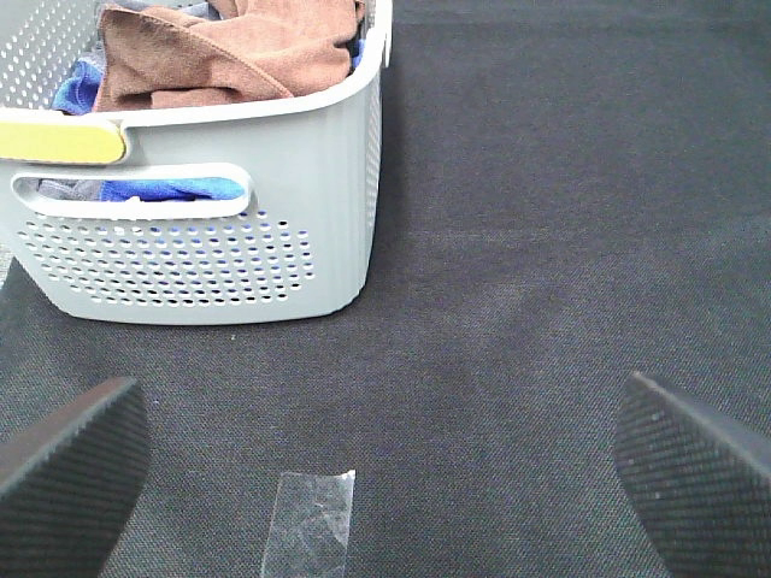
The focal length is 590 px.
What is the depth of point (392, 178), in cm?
52.1
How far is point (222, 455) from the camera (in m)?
0.363
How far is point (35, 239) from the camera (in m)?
0.348
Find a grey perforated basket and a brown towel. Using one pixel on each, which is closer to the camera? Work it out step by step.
Grey perforated basket: at (242, 134), depth ≈ 28.0 cm
Brown towel: at (230, 54), depth ≈ 42.9 cm
Depths: 28.0 < 42.9
Closer: grey perforated basket
